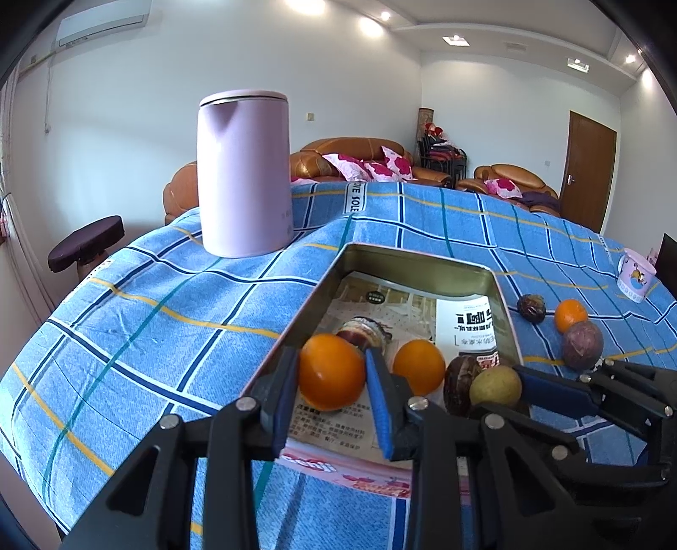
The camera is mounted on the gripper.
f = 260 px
- How far from the camera would you say the dark brown fruit near 459,383 is? Roughly is fine.
- 13 cm
- I wonder if the blue checked tablecloth near 148,305 is further away from the camera than point 137,251. (yes/no)
- no
- what is distance between the blue checked tablecloth near 148,305 and the orange near 331,371
Roughly is fine.
- 21 cm
- What's the range from the camera to the orange near 331,371? Roughly is fine.
- 11 cm
- How far is the paper-lined metal tin near 417,262 from me, looking through this camera? Roughly is fine.
- 24 cm
- Guess how far the tall pink kettle near 243,174 is from the lens. Roughly is fine.
- 27 cm
- distance camera point 532,233
Roughly is fine.
- 37 cm
